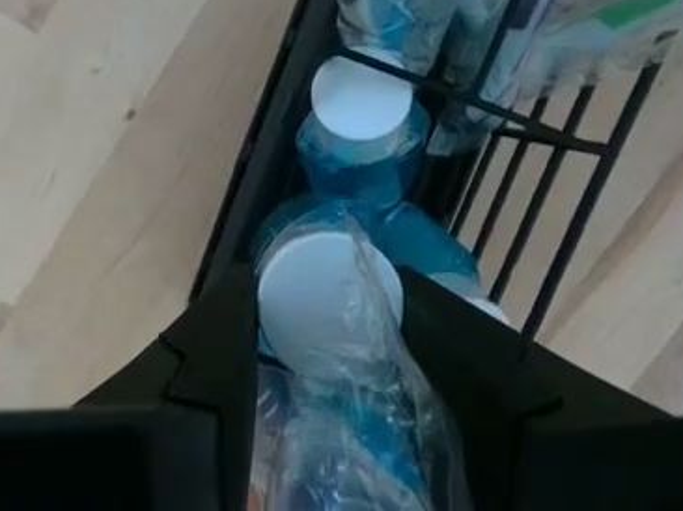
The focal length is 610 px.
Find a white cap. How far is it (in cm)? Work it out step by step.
Position in the image: (361, 97)
Edges: (313, 86), (401, 120)
Apparent span = √((401 − 313)² + (120 − 86)²) = 94 px
Real span ≈ 1.9 cm
Distance = focal length × real span ÷ apparent span = 610 × 1.9 ÷ 94 = 12.3 cm
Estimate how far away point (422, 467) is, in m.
0.085
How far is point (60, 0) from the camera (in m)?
0.217
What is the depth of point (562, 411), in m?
0.058
